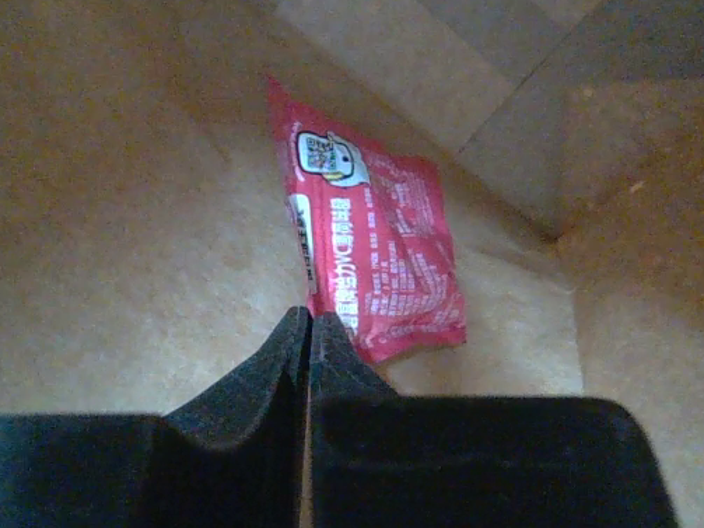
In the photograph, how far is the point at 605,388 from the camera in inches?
10.93

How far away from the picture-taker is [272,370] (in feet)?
0.321

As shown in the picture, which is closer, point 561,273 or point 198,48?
point 198,48

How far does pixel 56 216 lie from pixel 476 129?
19.9 centimetres

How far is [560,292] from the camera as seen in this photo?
0.944 ft

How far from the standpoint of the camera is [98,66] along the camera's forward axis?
21.0cm

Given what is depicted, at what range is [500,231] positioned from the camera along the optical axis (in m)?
0.278

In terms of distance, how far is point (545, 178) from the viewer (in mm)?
297

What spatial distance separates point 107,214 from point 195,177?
3.7 centimetres

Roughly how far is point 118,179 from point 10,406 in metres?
0.088

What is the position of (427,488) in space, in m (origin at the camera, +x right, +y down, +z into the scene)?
(0.004, 0.012, 0.031)

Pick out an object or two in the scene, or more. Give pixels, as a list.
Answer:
- small red snack packet [378, 238]

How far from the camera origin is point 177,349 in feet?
0.672

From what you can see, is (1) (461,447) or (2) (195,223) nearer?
(1) (461,447)

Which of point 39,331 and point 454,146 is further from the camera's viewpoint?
point 454,146

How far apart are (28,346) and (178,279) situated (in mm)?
56

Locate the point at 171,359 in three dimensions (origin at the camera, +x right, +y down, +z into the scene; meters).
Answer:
(-0.067, 0.035, 0.203)

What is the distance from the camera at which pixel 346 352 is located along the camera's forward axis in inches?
4.30
